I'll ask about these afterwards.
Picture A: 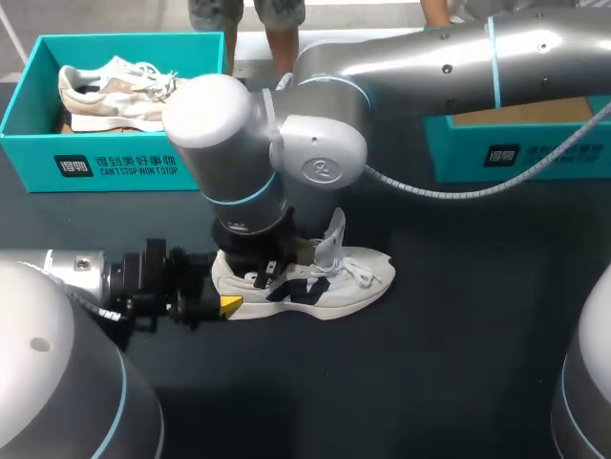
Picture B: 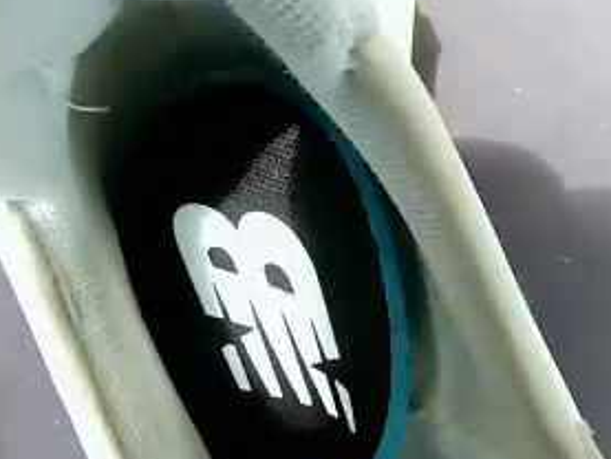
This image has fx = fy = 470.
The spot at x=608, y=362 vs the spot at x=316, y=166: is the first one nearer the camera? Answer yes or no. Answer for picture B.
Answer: No.
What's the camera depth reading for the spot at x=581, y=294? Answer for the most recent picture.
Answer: ~14.2 centimeters.
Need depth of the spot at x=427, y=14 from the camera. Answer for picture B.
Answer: ~13.7 centimeters.
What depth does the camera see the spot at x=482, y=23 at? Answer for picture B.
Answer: ~13.7 centimeters.
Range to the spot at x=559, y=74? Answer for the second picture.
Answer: ~13.8 centimeters.
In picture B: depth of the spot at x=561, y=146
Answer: ~13.9 centimeters.
